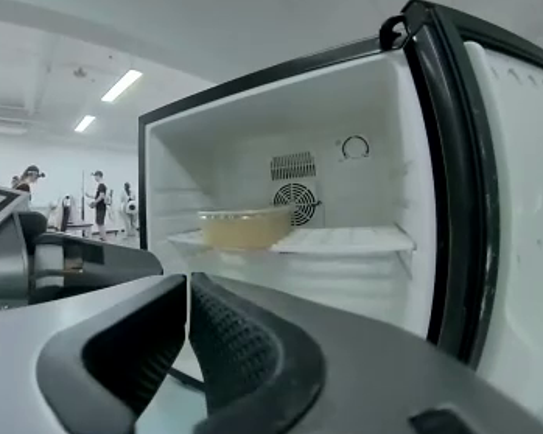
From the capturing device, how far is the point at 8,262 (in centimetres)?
8.1

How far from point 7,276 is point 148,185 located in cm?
27.5

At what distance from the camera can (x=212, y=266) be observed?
50.2cm

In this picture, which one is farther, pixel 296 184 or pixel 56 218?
pixel 56 218

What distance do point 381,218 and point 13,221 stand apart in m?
0.476

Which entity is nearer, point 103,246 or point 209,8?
point 103,246

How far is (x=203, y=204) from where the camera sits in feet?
1.536

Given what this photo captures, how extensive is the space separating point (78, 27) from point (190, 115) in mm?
1418

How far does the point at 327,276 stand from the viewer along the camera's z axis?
46.6cm

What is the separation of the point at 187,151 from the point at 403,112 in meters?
0.352

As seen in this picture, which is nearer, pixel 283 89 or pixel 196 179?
pixel 283 89

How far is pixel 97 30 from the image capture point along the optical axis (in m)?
0.843

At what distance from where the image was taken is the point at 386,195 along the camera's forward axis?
410 millimetres

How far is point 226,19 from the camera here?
65.10 inches

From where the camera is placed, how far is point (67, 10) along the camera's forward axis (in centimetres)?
62.4

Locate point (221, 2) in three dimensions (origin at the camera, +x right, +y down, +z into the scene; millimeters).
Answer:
(-312, -1936, 1568)

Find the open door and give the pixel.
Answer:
[514,212]

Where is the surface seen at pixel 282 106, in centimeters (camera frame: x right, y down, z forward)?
(2.1, -14.3, 29.6)
